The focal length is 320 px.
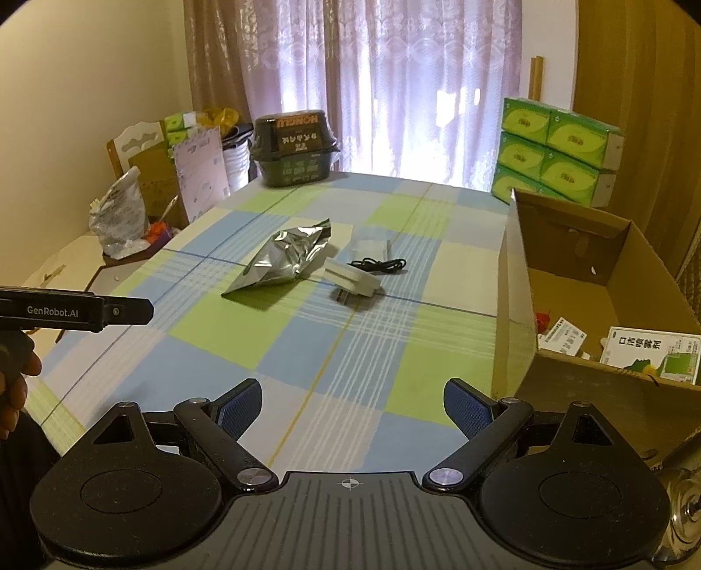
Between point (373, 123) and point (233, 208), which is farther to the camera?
point (373, 123)

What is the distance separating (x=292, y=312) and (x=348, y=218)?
27.4 centimetres

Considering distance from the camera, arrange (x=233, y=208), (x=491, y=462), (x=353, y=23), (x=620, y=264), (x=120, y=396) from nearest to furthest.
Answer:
(x=491, y=462)
(x=120, y=396)
(x=620, y=264)
(x=233, y=208)
(x=353, y=23)

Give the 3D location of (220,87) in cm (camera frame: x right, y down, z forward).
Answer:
(-76.8, -128.6, 153.8)

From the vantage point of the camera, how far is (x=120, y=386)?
31.5cm

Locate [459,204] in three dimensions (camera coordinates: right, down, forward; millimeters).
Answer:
(238, -213, 661)

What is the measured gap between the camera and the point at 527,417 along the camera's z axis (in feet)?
0.26

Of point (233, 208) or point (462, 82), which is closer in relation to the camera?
point (233, 208)

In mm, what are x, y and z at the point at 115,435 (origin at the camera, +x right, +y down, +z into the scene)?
(-62, 35, 65)

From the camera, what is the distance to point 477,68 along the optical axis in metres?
1.12

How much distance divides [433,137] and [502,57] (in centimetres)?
55.2

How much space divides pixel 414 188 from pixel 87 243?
1.53 m

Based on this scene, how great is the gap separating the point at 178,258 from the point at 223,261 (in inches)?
3.94

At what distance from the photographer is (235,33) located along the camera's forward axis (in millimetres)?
1275

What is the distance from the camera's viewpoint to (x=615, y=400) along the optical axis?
174 mm

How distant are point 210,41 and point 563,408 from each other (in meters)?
2.20

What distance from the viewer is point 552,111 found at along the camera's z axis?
1.515 ft

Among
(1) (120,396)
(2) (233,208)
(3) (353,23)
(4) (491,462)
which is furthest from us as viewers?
(3) (353,23)

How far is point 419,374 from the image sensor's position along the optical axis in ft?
1.10

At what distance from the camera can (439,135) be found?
1415 mm

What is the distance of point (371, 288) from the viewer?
0.42 meters

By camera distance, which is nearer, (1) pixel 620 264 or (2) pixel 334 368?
(2) pixel 334 368

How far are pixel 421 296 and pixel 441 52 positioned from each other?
4.511 ft
